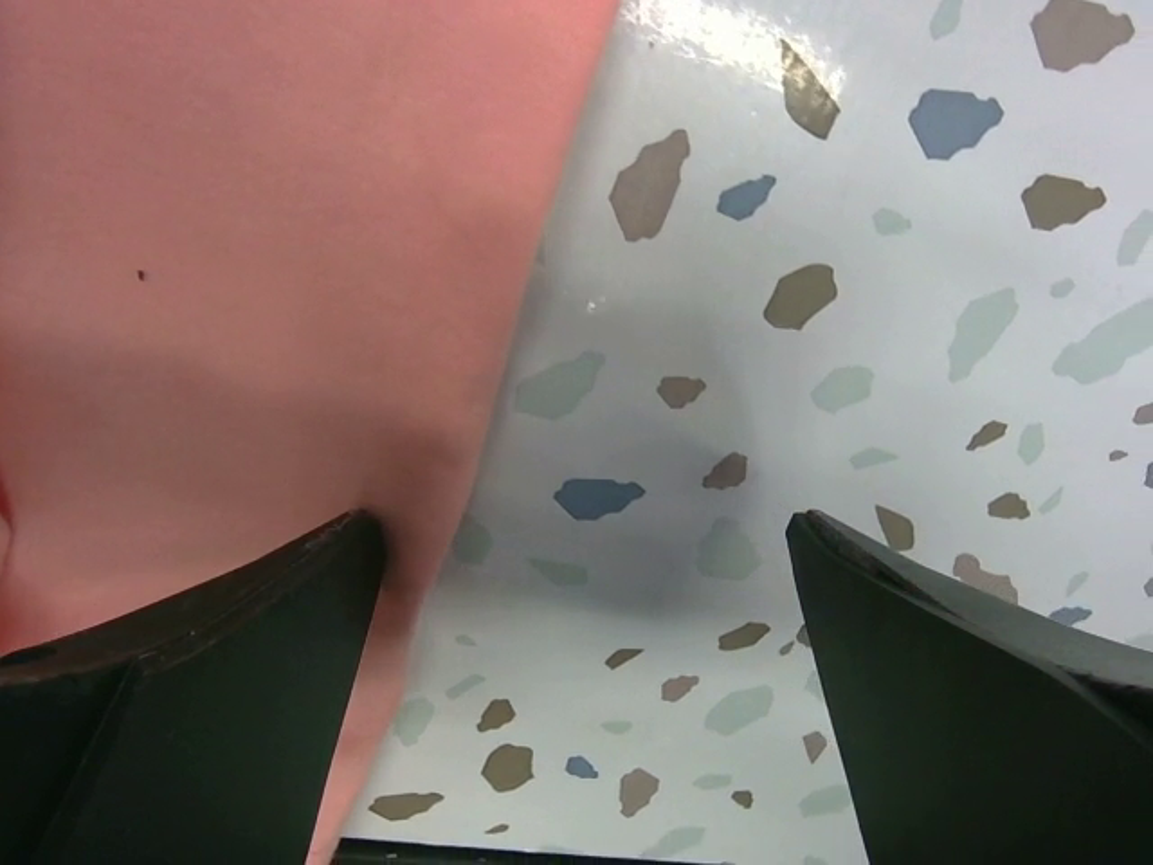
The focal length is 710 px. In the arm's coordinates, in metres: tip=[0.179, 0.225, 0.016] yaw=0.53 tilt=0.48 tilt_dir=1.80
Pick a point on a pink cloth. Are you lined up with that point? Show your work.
Pink cloth: pixel (321, 179)
Where the gripper would land: (577, 505)
Offset right in the image ≈ -0.044 m
Offset up in the image ≈ 0.070 m
Image right, in the arm's axes = (cos(yaw), sin(yaw)) = (cos(0.53), sin(0.53)) = (0.863, 0.506)
Image up, in the arm's axes = (-sin(yaw), cos(yaw)) = (-0.506, 0.863)
Move = offset right × image right + offset up × image up = -0.044 × (0.863, 0.506) + 0.070 × (-0.506, 0.863) = (-0.073, 0.038) m
Goal = tip + move = (0.179, 0.225) + (-0.073, 0.038) = (0.106, 0.263) m
Distance to move = √((-0.073)² + 0.038²) = 0.082 m
Lined up (within 0.02 m)? 0.082 ≥ 0.02, so no
